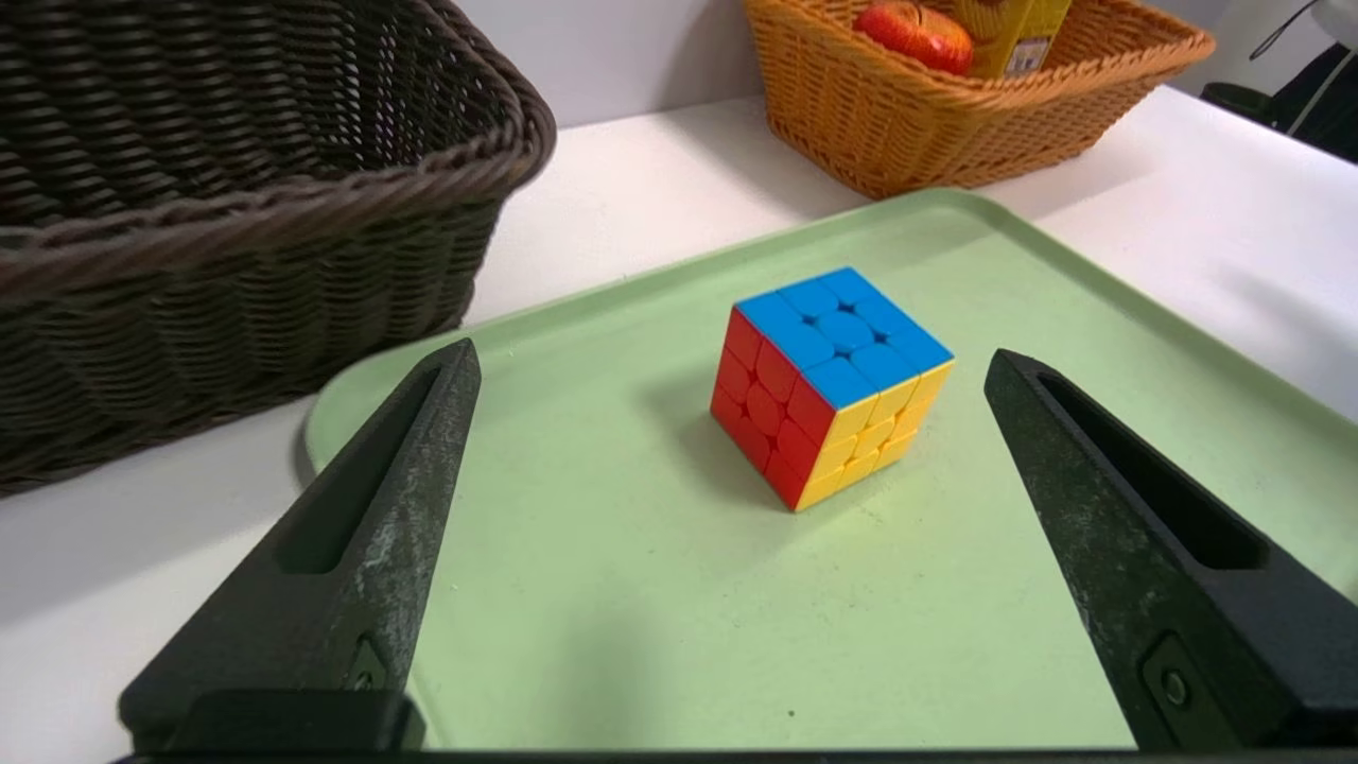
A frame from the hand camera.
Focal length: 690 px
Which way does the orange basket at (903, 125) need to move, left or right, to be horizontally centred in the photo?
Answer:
left
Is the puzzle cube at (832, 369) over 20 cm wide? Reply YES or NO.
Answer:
NO
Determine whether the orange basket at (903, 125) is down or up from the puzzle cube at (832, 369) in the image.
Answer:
up
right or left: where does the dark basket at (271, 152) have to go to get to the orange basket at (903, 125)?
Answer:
right
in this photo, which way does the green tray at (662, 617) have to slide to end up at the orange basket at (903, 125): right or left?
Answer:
right
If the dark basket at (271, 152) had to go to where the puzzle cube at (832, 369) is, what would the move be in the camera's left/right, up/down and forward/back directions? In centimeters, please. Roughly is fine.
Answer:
right: 24 cm / down: 11 cm / back: 11 cm
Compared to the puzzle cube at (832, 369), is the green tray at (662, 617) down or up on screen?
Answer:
down
